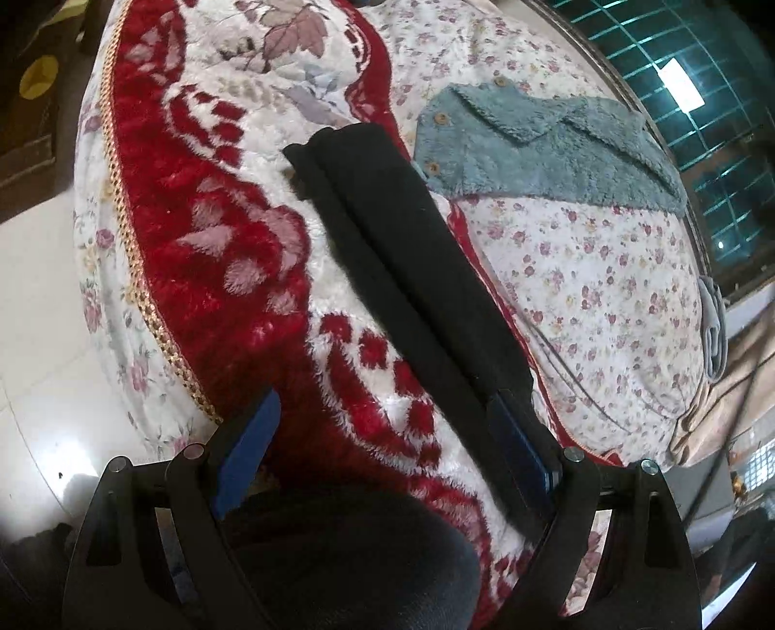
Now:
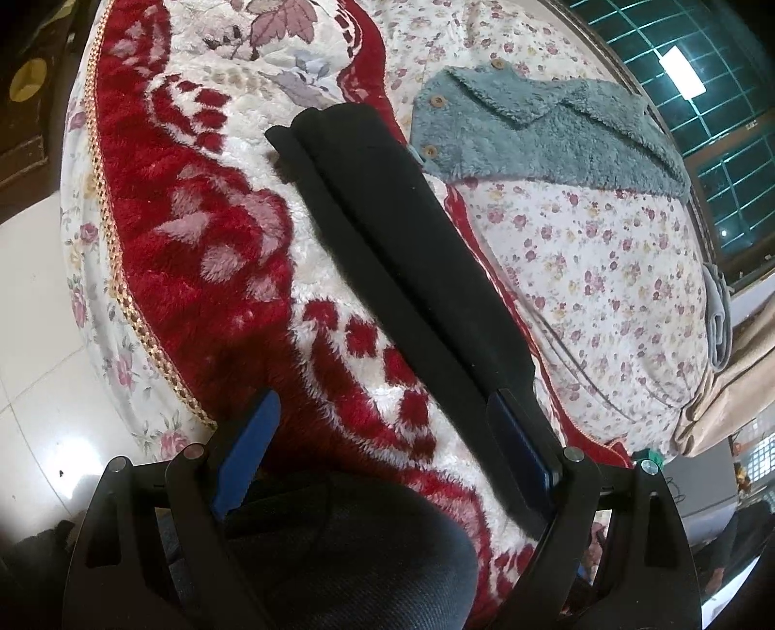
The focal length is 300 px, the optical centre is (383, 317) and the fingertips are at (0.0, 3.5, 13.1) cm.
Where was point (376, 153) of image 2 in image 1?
[388, 174]
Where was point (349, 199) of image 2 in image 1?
[364, 219]
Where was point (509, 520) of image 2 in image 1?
[508, 525]
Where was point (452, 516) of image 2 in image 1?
[455, 521]
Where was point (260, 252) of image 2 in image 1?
[280, 267]
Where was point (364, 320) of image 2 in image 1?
[375, 333]
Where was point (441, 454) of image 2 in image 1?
[446, 461]
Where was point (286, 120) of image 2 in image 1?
[301, 138]
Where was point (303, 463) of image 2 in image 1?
[317, 468]
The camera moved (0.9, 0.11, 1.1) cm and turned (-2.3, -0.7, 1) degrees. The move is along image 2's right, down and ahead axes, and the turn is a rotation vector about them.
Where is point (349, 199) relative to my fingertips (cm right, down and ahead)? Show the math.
In image 1: (364, 219)
Lens distortion: small
With the camera's turn undone = (364, 219) rotated by (2.3, 0.7, -1) degrees = (366, 206)
Parallax in x = 366 − 349 = 17 px
Pixels from centre = 366 − 383 = -17 px
Depth = (focal length × move right − pixels from centre × move ahead) ÷ parallax = (300 × 0.9 − (-17) × 1.1) ÷ 17 = (270 − (-18.7)) ÷ 17 = 288.7 ÷ 17 = 17.0 cm
Right of the camera ≈ -2.0 cm
Down from the camera ≈ -7.1 cm
From the fingertips = (right, down, depth) − fingertips = (-2.0, -7.1, 17.0) − (0.0, 3.5, 13.1) = (-2.0, -10.6, 3.9) cm
Would closing now pinch that exact spot? no
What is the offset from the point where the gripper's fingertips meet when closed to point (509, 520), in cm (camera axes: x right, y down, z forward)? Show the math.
In image 1: (508, 525)
Lens distortion: too large to triangulate
Depth ≈ 21.3 cm
Right of the camera ≈ 11.7 cm
Down from the camera ≈ 18.8 cm
From the fingertips = (right, down, depth) − fingertips = (11.7, 18.8, 21.3) − (0.0, 3.5, 13.1) = (11.7, 15.3, 8.2) cm
Would closing now pinch that exact spot? no
